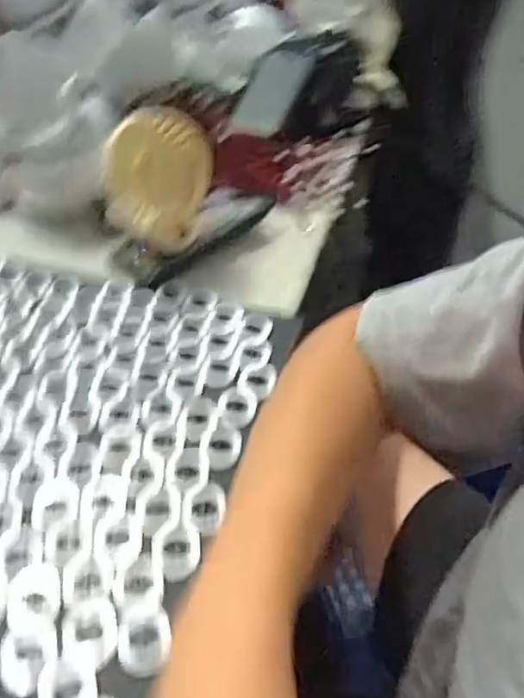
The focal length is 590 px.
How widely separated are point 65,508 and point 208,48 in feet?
2.392

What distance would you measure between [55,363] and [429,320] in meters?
0.292

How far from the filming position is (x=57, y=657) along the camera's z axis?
12.18 inches

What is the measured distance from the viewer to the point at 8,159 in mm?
622

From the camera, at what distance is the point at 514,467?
1.187ft

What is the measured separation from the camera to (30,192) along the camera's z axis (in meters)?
0.593

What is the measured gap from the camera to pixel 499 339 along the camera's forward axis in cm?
28.4

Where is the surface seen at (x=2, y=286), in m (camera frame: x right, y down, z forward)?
(-0.229, -0.055, 0.529)

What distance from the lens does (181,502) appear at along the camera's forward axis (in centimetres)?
37.5

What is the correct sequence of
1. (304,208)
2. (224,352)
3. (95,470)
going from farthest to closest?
(304,208) > (224,352) > (95,470)

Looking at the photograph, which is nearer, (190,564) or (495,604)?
(495,604)

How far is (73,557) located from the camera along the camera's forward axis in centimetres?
34.8

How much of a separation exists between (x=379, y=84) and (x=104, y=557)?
83.4 cm

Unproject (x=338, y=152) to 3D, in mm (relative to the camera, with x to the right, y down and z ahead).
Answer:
(92, -237, 713)

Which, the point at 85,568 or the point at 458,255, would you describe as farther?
the point at 458,255

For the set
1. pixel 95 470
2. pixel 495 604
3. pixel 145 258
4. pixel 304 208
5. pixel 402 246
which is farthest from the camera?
pixel 402 246

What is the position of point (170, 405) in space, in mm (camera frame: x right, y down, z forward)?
(-67, 41, 433)

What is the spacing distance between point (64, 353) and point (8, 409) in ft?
0.211

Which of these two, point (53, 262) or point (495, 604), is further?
point (53, 262)

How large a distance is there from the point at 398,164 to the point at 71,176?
912 millimetres

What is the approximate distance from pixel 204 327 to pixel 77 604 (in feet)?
0.775

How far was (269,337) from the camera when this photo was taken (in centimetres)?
48.7

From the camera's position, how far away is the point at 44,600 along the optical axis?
33.2 centimetres
